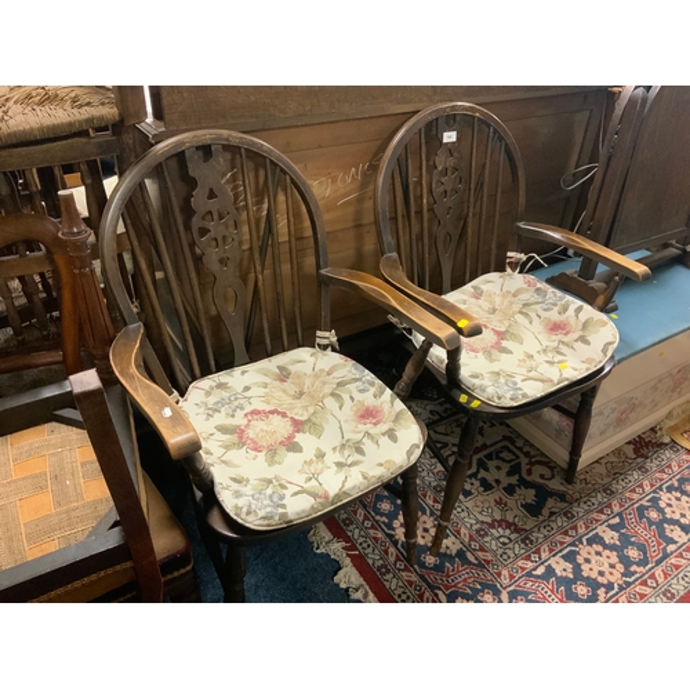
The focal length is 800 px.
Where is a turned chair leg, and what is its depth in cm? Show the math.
Location: (456, 479)
Edges: (434, 555), (475, 416)
Span in the image = sqrt((475 - 434)^2 + (555 - 416)^2) = 145 px
Physical span: about 32.2 cm
Depth = focal length * physical span / span in the image = 800 * 32.2 / 145 = 177.7 cm
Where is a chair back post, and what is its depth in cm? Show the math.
Location: (86, 287)
Edges: (65, 191), (106, 382)
Span in the image = sqrt((106 - 65)^2 + (382 - 191)^2) = 195 px
Physical span: about 36.6 cm
Depth = focal length * physical span / span in the image = 800 * 36.6 / 195 = 150.2 cm
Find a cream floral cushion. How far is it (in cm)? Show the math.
Location: (300, 436)
Edges: (203, 439), (418, 431)
Span in the image = sqrt((418 - 203)^2 + (439 - 431)^2) = 215 px
Physical span: about 43.0 cm
Depth = focal length * physical span / span in the image = 800 * 43.0 / 215 = 160.0 cm
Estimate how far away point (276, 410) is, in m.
1.658
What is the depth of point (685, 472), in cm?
217.2
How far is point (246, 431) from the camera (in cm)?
160.4
